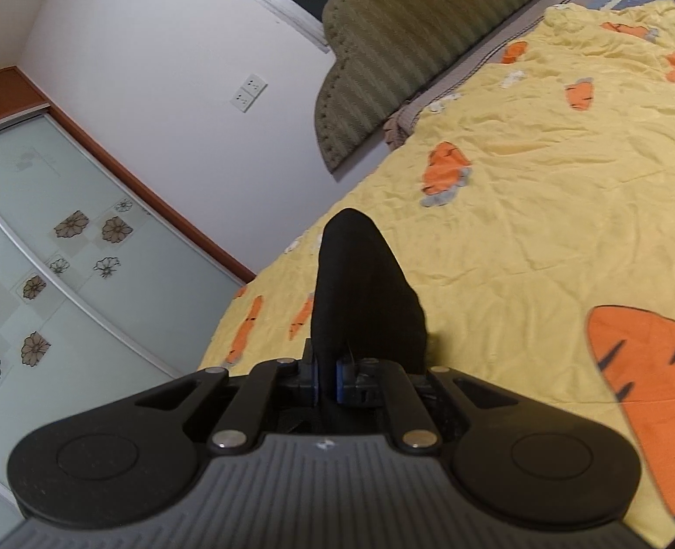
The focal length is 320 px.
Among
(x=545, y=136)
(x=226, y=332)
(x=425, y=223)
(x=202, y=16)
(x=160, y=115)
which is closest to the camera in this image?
(x=545, y=136)

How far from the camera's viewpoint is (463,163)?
44.9 centimetres

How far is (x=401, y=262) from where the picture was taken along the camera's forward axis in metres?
0.42

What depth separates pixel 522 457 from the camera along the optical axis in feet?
0.15

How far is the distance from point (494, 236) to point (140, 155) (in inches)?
69.17

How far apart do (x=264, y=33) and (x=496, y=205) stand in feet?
4.35

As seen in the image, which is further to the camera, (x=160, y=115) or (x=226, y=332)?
(x=160, y=115)

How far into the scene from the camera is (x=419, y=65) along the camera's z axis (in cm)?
109.2

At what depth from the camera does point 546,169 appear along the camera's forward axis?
29.3cm

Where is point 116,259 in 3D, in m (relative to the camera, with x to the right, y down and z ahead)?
(-0.997, -0.066, 1.209)

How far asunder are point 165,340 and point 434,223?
1.18 m

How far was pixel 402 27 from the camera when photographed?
100.1cm

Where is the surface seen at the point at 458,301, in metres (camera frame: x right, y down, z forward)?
(0.119, 0.026, 0.303)

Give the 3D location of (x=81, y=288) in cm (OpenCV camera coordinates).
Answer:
(-103.0, 6.3, 99.6)

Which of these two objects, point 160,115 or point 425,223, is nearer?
point 425,223

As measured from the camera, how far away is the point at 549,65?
396 mm

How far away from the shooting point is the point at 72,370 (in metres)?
0.78

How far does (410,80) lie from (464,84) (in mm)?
581

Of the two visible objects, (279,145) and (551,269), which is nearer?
(551,269)

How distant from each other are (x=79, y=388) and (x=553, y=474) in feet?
3.96

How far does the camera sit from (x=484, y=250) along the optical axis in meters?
0.31

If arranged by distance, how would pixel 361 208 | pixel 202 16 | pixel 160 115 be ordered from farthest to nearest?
pixel 160 115 > pixel 202 16 > pixel 361 208

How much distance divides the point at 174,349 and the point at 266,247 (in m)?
0.74
